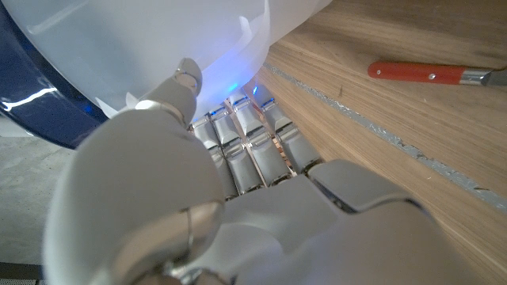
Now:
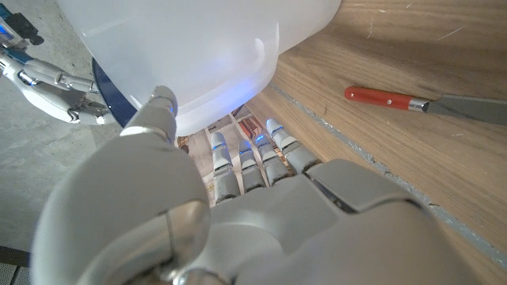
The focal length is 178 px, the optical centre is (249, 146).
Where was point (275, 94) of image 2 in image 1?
[277, 78]
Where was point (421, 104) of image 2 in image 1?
[480, 75]
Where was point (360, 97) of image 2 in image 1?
[389, 74]
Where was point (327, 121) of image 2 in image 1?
[343, 103]
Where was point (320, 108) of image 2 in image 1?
[334, 89]
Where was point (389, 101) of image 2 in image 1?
[431, 76]
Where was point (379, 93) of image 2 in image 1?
[416, 67]
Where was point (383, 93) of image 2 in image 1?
[422, 67]
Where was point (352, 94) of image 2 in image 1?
[378, 71]
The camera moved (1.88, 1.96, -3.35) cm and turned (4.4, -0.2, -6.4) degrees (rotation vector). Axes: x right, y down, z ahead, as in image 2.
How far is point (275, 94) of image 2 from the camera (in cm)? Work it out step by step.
Same point in image 1: (277, 78)
Lens distortion: small, but non-square pixels can throw off triangulation
Depth by eye ≈ 52.8 cm
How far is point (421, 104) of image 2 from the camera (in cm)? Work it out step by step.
Same point in image 1: (480, 75)
Lens distortion: small, but non-square pixels can throw off triangulation
Depth by eye ≈ 18.4 cm
